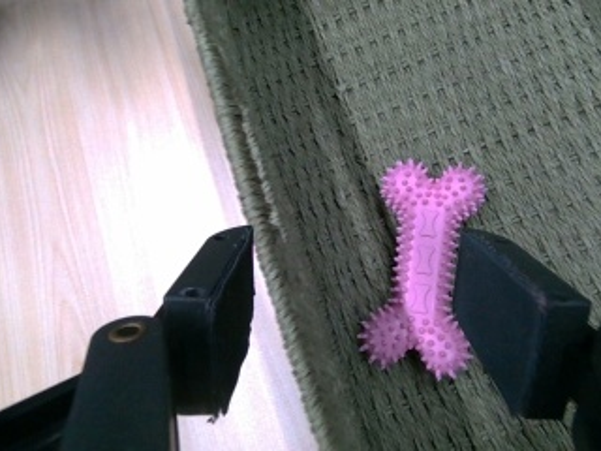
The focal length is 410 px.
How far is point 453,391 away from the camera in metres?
0.224

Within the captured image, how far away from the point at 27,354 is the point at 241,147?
244mm

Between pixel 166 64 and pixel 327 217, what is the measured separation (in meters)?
0.181

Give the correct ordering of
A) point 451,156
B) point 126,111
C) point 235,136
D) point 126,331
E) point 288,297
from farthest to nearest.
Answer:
point 126,111, point 451,156, point 235,136, point 288,297, point 126,331

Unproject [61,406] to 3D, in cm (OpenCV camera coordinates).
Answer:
(-3.6, 2.7, 6.2)

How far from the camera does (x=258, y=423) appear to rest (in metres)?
0.246

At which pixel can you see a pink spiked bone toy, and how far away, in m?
[425,269], 0.212 m

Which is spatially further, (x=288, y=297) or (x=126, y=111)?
(x=126, y=111)

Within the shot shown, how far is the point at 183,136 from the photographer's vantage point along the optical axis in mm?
303

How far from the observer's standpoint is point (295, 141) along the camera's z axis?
278 mm

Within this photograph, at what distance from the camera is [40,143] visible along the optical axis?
327mm

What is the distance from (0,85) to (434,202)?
0.365 metres

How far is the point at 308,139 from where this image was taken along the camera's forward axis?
276mm

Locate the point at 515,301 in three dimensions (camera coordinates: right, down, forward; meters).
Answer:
(0.041, 0.014, 0.075)

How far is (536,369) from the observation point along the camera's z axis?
0.069m

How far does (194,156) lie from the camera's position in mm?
297

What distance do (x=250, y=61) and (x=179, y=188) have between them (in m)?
0.107

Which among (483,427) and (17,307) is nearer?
(483,427)
